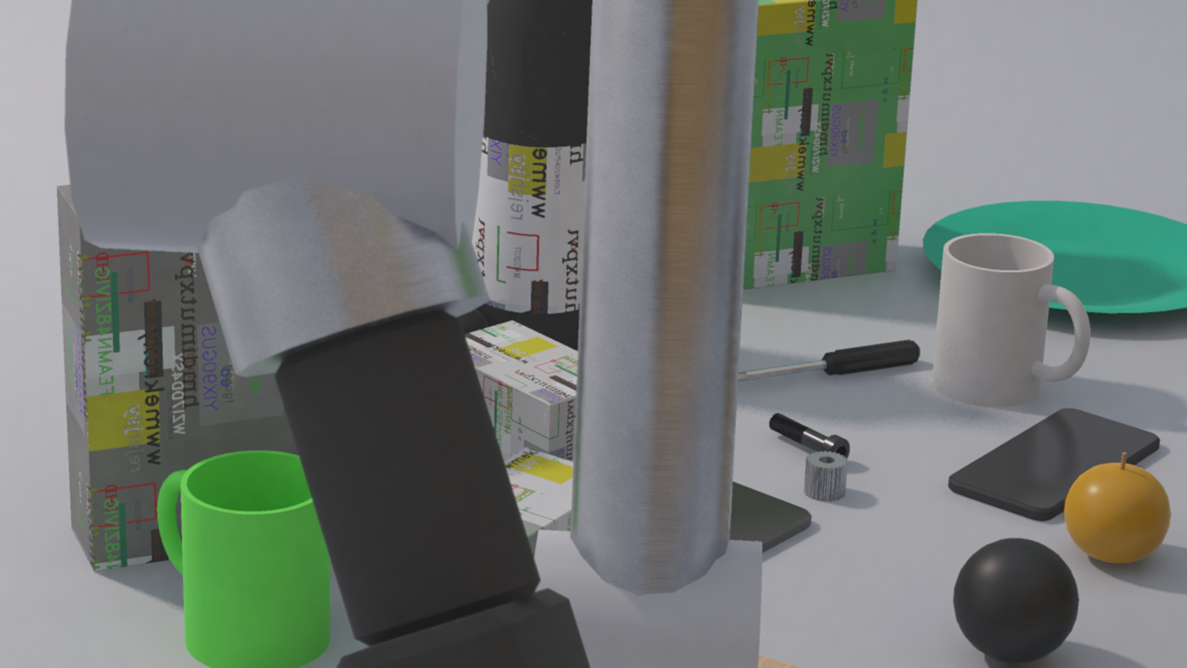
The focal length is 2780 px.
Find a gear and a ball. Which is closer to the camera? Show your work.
Gear: at (825, 476), depth ~ 166.5 cm
Ball: at (1016, 600), depth ~ 145.5 cm
Depths: 145.5 < 166.5
Answer: ball
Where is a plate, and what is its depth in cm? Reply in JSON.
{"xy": [1088, 250], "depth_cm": 207.5}
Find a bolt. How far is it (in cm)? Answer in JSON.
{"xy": [809, 436], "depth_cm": 172.6}
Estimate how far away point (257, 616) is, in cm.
144.2
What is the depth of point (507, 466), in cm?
152.3
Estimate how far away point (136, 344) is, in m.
1.515
